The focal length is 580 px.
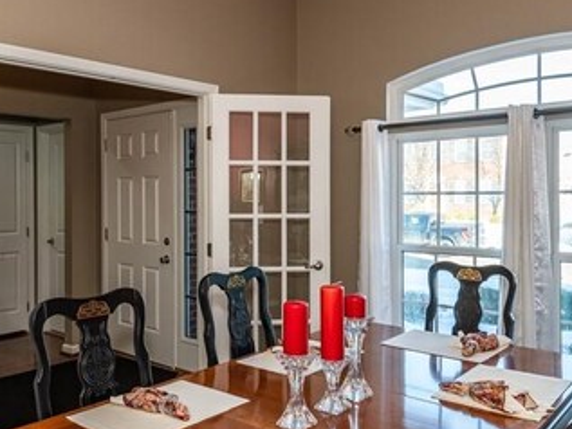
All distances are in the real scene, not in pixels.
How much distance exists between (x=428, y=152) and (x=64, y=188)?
3444 millimetres

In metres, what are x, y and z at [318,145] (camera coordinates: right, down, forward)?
(0.22, -0.46, 3.85)

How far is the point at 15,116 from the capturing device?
4845 millimetres

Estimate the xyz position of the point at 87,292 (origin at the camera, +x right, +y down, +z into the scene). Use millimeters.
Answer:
(-1751, 694, 5144)

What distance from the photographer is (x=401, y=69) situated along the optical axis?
3873mm

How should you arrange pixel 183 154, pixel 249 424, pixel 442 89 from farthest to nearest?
pixel 183 154, pixel 442 89, pixel 249 424

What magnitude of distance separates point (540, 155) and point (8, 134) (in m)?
4.95

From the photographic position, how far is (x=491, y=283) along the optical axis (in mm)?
3544

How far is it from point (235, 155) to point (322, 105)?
665mm

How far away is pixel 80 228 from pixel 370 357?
12.0 ft

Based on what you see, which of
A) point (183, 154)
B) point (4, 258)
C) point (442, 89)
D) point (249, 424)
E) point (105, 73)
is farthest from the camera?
point (4, 258)

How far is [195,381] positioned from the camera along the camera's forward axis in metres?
1.94

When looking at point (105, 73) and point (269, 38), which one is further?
point (269, 38)

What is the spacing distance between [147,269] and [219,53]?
189 centimetres

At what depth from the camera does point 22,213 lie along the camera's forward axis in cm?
590

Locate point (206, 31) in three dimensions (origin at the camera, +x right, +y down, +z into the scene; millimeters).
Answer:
(-509, -1176, 3741)

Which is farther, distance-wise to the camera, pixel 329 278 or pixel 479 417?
pixel 329 278

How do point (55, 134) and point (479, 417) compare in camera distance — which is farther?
point (55, 134)

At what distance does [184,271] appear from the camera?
14.9 ft

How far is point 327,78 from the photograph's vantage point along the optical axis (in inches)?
168

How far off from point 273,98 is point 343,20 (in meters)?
0.88

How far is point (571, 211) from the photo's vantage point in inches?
129

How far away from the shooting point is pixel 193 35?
3.66 m
